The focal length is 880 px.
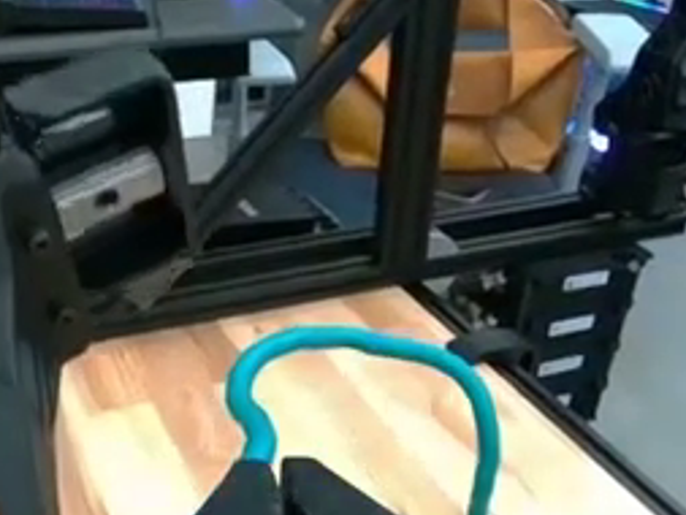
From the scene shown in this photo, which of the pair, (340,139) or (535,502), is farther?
(340,139)

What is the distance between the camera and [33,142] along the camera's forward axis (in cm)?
17.5

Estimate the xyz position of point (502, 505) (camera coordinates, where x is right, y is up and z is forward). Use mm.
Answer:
(88, -140, 504)

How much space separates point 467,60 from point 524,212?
89.6 centimetres

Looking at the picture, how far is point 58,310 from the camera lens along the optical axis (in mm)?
185

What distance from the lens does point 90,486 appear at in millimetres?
482

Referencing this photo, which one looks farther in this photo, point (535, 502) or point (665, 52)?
point (665, 52)

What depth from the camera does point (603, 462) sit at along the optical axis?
54.9 centimetres

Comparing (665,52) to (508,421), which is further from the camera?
(665,52)

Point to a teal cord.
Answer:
(372,342)

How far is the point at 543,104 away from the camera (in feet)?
5.519

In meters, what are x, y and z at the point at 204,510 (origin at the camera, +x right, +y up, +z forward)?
(-0.014, -0.025, 0.084)

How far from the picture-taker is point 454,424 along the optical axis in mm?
570

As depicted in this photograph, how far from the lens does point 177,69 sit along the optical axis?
0.964 meters

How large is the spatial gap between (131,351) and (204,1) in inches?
23.11

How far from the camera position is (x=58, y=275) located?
177 mm

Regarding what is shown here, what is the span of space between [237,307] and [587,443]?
0.263 metres

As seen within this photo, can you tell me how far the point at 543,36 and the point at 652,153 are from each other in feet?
2.923
